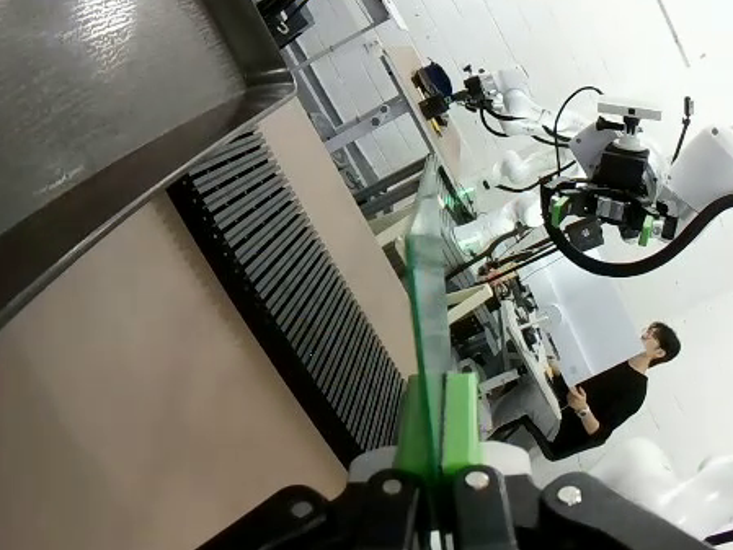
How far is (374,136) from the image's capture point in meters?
3.70

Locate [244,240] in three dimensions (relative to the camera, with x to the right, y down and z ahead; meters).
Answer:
(-0.100, -0.027, 0.476)

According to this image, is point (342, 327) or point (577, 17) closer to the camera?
point (342, 327)

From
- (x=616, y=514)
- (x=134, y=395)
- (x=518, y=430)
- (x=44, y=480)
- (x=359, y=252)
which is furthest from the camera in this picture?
(x=518, y=430)

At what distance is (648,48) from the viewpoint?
141.82 inches

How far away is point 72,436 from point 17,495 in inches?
1.98

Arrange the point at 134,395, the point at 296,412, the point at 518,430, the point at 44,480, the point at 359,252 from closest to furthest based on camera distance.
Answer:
the point at 44,480 → the point at 134,395 → the point at 296,412 → the point at 359,252 → the point at 518,430

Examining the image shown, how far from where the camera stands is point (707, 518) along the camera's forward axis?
669mm

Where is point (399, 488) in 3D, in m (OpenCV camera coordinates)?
(0.006, 0.043, 0.113)

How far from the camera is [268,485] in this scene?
39.6cm

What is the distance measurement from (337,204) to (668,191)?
444 millimetres

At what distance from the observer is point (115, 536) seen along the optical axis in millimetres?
258

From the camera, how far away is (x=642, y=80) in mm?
3712

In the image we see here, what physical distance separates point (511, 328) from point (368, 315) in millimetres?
1843

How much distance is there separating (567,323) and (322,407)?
223.3cm

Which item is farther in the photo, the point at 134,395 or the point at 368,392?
the point at 368,392

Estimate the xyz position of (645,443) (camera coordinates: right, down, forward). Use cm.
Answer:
(40.8, 25.5, 78.7)

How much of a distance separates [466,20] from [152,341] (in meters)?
3.85

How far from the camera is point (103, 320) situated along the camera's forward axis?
0.32 metres

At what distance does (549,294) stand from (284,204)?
2.16 meters

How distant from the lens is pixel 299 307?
517mm

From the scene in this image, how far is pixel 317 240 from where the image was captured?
634 millimetres
